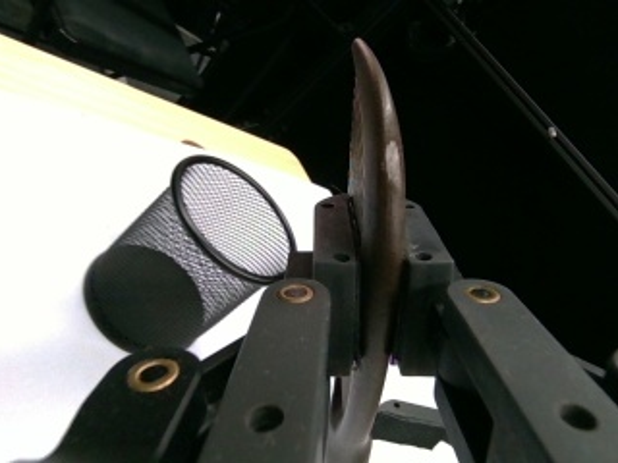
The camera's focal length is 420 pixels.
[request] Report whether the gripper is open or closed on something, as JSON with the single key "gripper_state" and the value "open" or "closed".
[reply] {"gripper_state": "closed"}
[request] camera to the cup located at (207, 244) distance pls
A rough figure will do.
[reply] 21cm
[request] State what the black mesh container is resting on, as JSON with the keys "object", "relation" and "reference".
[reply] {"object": "black mesh container", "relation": "on", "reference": "white tabletop"}
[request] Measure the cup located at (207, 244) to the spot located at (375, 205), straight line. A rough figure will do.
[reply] 14cm
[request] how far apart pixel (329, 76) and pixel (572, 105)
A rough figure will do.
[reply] 74cm
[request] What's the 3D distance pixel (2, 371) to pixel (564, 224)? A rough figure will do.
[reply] 119cm
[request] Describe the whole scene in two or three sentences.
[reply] A dark gripper holds a long, curved brown object with a rounded tip between its fingers. To the left, a black mesh cup is on a bright white tabletop with a pale wood-coloured edge. The background beyond the table is mostly dark.
